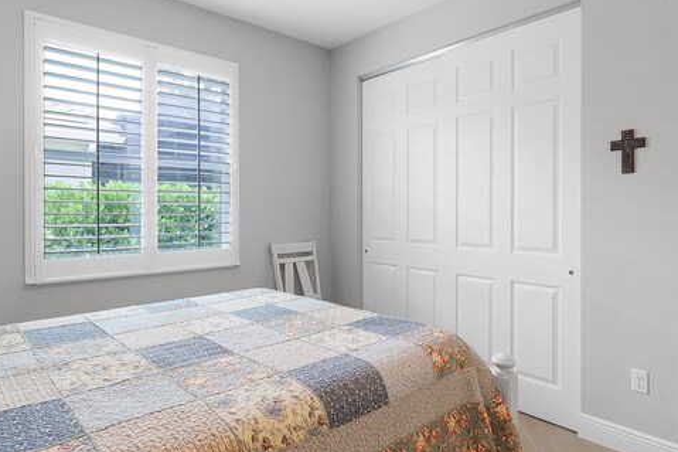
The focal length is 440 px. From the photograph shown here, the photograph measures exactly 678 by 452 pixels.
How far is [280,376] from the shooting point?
1.30 meters

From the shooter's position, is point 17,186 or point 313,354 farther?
point 17,186

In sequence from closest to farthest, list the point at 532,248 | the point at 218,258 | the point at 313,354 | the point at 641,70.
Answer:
1. the point at 313,354
2. the point at 641,70
3. the point at 532,248
4. the point at 218,258

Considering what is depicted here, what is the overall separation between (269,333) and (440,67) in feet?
7.68

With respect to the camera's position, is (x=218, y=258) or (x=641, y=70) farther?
(x=218, y=258)

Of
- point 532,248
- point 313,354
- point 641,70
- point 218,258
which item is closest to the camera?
point 313,354

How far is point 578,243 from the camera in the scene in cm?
253

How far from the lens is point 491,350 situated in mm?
2968

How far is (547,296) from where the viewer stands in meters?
2.68

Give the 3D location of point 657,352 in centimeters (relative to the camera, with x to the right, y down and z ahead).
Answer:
(156, 62, 222)

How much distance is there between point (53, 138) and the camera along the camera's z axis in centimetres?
248

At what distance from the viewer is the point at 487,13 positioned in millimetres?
2851

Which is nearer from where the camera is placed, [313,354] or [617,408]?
[313,354]

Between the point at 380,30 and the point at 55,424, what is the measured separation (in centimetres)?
343

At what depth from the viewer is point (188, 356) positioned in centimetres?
149

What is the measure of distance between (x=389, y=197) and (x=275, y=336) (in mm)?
2088

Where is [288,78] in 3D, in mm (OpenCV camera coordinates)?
(-440, -1260, 3674)

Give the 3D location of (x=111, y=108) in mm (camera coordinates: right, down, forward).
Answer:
(-1446, -745, 2678)

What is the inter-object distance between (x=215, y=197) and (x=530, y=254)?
220 centimetres

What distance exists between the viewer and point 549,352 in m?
2.69

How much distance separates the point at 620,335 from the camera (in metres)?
2.35

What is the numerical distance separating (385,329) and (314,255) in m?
2.08

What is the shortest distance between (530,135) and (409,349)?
1.77 metres
